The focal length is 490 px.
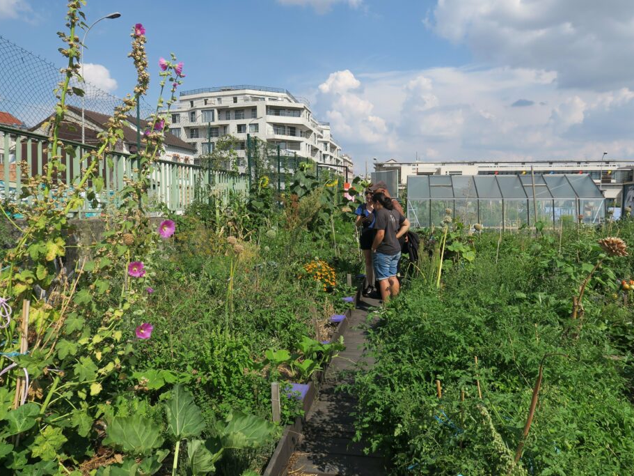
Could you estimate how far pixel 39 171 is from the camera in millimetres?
6027

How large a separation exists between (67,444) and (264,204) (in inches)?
308

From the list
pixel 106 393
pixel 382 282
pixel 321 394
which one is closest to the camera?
pixel 106 393

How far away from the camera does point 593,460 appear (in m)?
2.14

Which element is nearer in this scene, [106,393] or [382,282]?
[106,393]

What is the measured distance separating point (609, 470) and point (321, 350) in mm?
2397

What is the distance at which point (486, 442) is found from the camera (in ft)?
7.13

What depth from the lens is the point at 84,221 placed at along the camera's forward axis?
6165 millimetres

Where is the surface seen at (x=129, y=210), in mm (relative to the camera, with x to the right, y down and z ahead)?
(-1259, -183, 3314)

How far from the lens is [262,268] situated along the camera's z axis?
640 centimetres

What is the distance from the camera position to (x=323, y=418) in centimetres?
357

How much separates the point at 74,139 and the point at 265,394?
19.7 ft

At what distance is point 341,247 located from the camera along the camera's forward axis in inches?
358

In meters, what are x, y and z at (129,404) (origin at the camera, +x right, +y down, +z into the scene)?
(-1.11, 0.99, 2.92)

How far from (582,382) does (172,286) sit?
3975 millimetres

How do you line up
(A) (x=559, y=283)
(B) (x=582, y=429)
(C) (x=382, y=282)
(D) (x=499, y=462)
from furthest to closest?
1. (C) (x=382, y=282)
2. (A) (x=559, y=283)
3. (B) (x=582, y=429)
4. (D) (x=499, y=462)

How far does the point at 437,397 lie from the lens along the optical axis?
276 cm

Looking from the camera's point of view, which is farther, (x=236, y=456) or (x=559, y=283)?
(x=559, y=283)

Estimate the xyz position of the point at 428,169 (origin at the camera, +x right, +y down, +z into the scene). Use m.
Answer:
(16.27, -9.96, 71.28)

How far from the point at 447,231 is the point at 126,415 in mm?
5221

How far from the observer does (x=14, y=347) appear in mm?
2557

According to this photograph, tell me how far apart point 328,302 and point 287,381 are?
8.32ft
